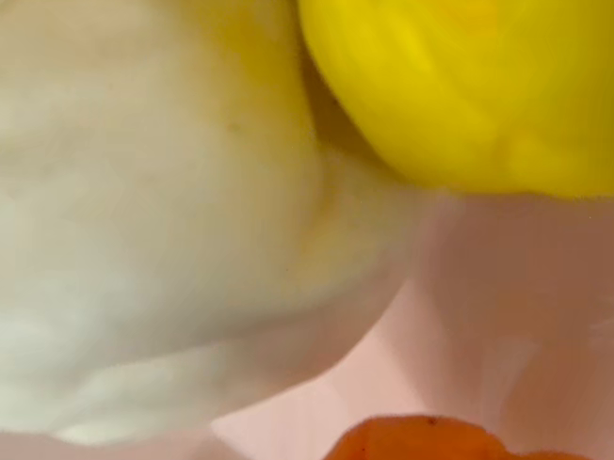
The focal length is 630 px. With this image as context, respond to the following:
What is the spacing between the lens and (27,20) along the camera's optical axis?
0.226 feet

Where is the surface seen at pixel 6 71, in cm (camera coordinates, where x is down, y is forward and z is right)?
(-1.4, 6.9, -2.7)

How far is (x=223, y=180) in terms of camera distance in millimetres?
70

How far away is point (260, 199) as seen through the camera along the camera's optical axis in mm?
72

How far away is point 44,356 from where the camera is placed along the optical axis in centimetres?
7.3

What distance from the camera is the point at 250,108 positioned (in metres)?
0.070

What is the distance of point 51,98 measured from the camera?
68mm

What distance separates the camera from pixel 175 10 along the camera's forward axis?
69mm

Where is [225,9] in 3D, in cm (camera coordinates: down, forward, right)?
(-2.2, 7.1, -0.8)

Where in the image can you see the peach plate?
[554, 320]

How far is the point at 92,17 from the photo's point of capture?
0.224ft
